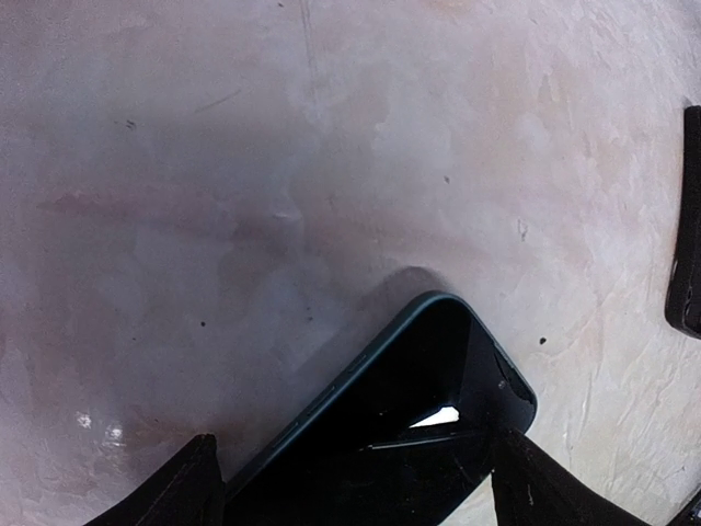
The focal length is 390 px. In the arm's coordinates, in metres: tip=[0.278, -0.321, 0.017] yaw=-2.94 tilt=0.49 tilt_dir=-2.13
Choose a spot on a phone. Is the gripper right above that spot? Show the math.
Phone: pixel (364, 459)
Where the gripper would land: (345, 439)
Error right in the image ~ 0.006 m
Error up in the image ~ -0.008 m
Image right, in the arm's axes = (cos(yaw), sin(yaw)) = (cos(-2.94), sin(-2.94)) = (-0.980, -0.200)
Image up, in the arm's axes = (-sin(yaw), cos(yaw)) = (0.200, -0.980)
Move = error right * image right + error up * image up = 0.006 * (-0.980, -0.200) + (-0.008) * (0.200, -0.980) = (-0.007, 0.007) m
New position = tip + move = (0.278, -0.321) + (-0.007, 0.007) = (0.271, -0.314) m
Distance to move = sqrt((-0.007)**2 + 0.007**2) = 0.010 m
Lined up (within 0.02 m)? 0.010 < 0.02, so yes
